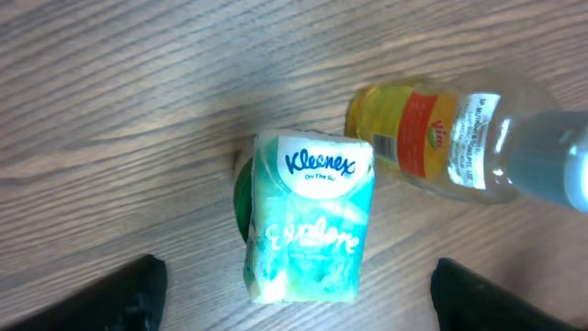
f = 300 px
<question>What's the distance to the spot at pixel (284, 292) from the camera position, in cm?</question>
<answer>Its depth is about 13.1 cm.</answer>
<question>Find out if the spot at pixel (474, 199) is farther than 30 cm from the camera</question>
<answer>nope</answer>
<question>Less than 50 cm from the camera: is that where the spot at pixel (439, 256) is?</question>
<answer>yep</answer>
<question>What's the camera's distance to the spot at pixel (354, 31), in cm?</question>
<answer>The depth is 22.2 cm.</answer>
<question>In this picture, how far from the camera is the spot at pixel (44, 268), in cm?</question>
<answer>About 21.5 cm from the camera.</answer>
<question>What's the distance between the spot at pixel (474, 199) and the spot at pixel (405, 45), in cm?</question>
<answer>About 15.0 cm, straight-line.</answer>
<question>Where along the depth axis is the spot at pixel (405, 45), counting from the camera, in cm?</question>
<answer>Roughly 23.2 cm from the viewpoint.</answer>
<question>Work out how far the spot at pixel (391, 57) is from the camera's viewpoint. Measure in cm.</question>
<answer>The spot at pixel (391, 57) sits about 23.2 cm away.</answer>
